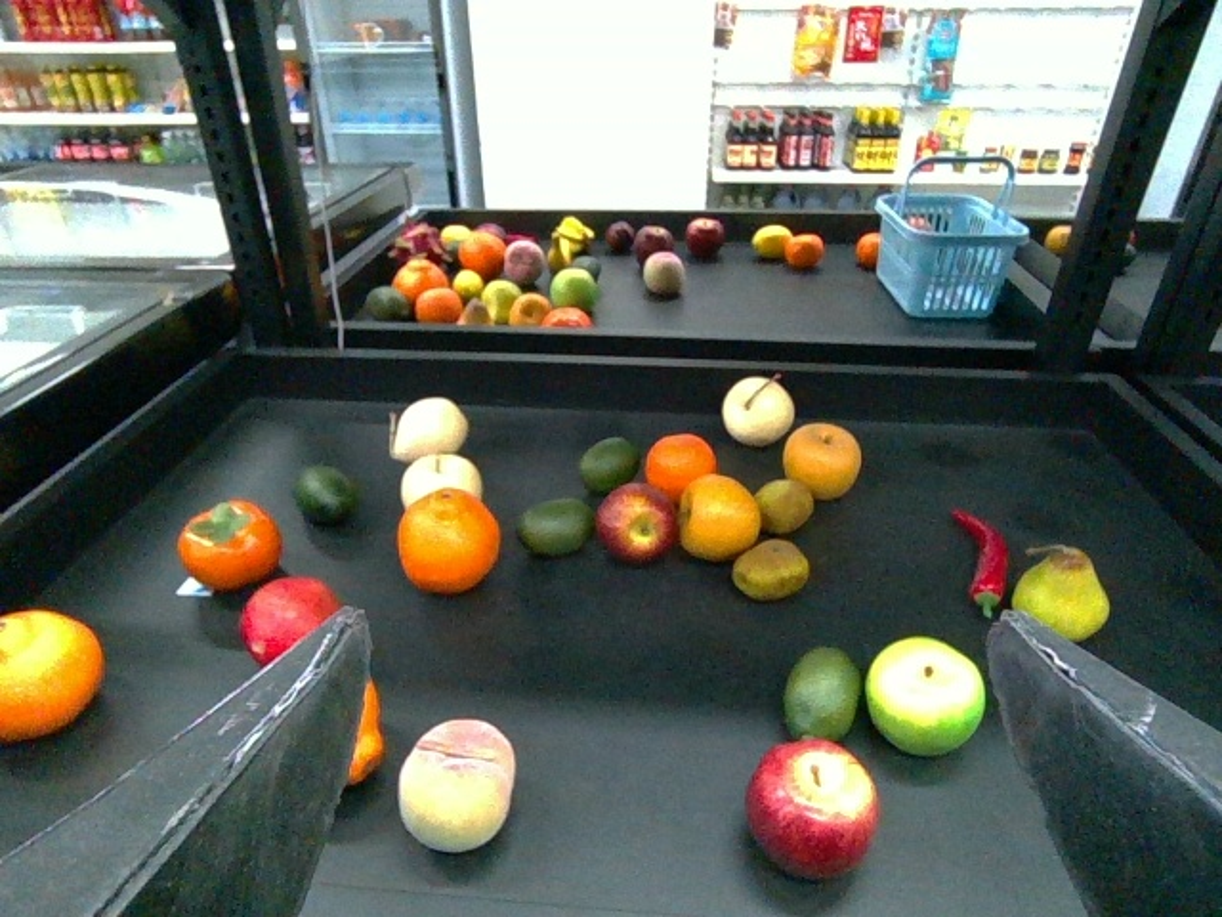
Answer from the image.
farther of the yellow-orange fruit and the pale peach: the yellow-orange fruit
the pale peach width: 7.7 centimetres
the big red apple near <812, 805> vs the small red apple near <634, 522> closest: the big red apple
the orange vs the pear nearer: the pear
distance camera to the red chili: 75.7 centimetres
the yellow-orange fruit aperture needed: 8.2 centimetres
